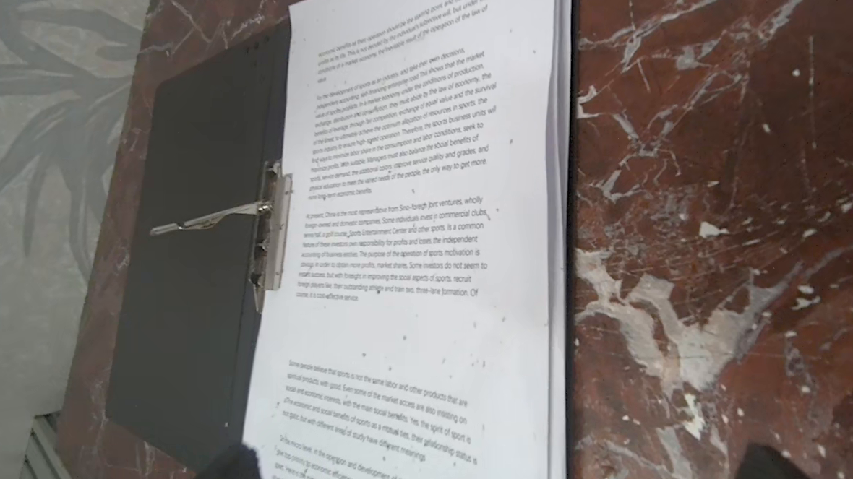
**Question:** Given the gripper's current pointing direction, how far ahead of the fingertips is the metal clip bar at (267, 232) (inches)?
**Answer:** 8.7 in

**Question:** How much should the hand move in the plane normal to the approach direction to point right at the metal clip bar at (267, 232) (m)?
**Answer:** Left 0.148 m and down 0.086 m

